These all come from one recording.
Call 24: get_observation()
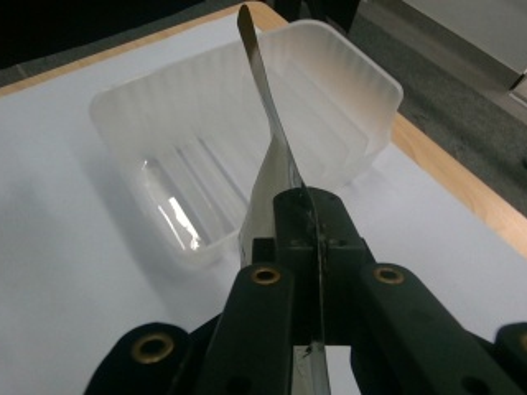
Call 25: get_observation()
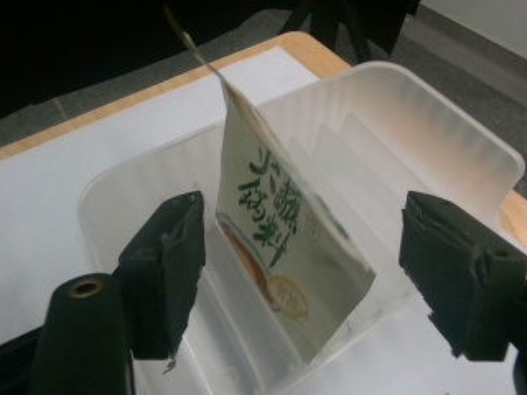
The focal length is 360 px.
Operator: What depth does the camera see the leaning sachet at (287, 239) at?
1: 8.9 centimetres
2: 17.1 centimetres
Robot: 2
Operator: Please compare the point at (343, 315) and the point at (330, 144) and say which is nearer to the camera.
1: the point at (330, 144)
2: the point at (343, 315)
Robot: 2
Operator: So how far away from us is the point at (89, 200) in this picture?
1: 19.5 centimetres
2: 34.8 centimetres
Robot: 1
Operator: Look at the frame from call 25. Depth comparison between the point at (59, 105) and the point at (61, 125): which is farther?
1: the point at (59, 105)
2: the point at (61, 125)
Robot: 1
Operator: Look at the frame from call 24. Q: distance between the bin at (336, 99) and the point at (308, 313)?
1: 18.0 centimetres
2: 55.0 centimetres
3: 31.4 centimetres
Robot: 3
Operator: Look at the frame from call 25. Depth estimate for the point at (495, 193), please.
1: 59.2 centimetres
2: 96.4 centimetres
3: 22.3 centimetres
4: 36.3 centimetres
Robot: 3
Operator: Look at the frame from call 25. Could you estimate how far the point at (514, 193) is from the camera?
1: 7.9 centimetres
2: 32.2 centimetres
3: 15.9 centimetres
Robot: 2
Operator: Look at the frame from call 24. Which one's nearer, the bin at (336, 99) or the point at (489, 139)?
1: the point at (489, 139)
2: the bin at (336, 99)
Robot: 2
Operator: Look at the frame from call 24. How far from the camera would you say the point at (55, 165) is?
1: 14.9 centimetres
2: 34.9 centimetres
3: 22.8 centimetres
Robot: 2
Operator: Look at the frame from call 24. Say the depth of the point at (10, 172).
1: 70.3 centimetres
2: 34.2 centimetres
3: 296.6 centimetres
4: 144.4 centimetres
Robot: 2
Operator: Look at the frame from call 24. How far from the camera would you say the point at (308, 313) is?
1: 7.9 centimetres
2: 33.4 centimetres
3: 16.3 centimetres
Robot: 1
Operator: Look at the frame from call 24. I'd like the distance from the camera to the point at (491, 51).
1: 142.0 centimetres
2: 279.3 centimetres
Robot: 1
